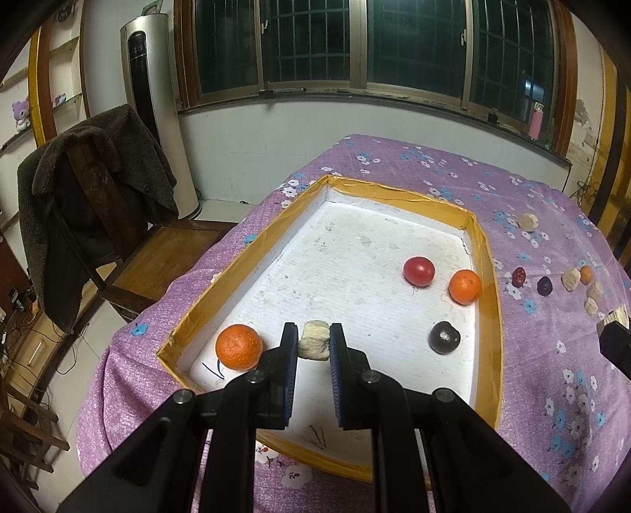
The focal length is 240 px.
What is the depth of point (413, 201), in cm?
29.7
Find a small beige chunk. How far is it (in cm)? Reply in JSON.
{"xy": [314, 341], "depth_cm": 11.6}
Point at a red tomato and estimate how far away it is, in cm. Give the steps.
Position in the image: (419, 271)
Edges: (419, 256), (419, 286)
Span in pixels = 286 − 256 = 30 px
Physical span ≈ 2.8 cm
Depth = focal length × physical span / span in pixels = 240 × 2.8 / 30 = 22.4 cm
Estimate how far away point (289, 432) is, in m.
0.134
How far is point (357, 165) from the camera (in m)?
0.459
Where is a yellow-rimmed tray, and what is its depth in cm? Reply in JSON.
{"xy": [331, 257], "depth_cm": 25.7}
